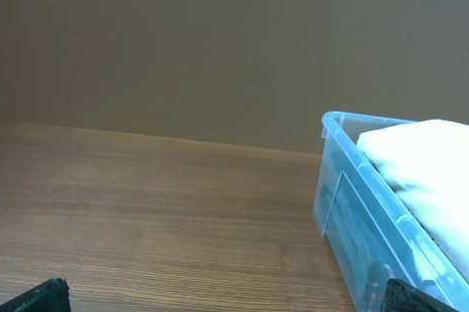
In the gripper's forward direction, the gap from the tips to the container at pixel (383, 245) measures 127 mm.
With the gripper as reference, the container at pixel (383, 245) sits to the right.
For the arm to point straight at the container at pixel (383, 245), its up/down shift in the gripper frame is 79 mm down.
